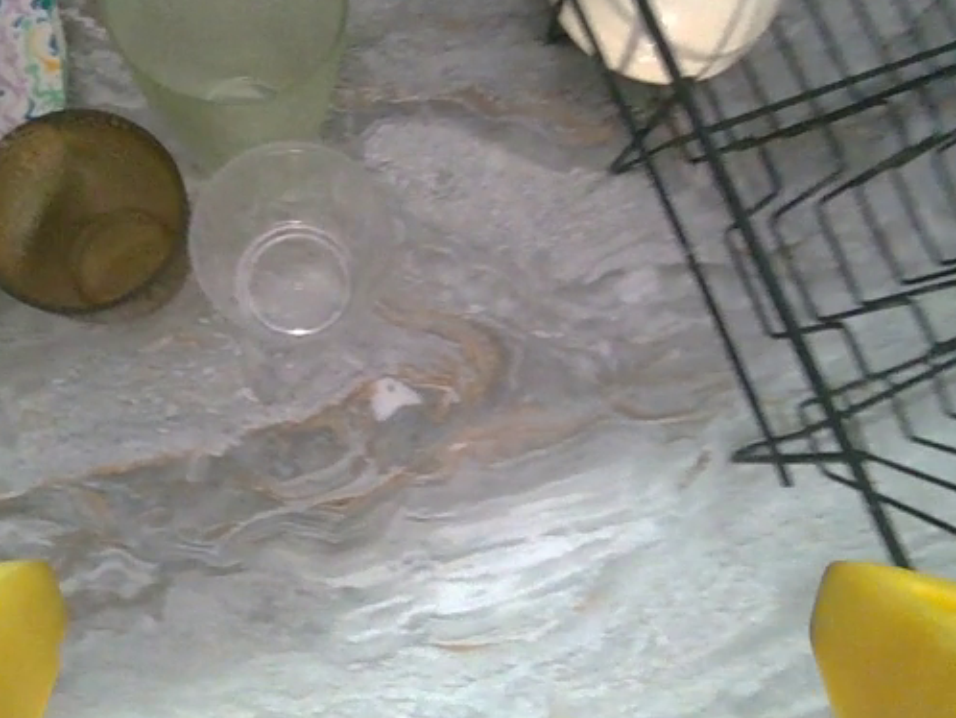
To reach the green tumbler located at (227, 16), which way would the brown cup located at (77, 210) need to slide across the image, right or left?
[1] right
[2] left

1

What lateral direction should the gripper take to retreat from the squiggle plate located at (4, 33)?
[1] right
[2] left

1

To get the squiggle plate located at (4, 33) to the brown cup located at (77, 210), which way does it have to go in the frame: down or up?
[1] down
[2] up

1

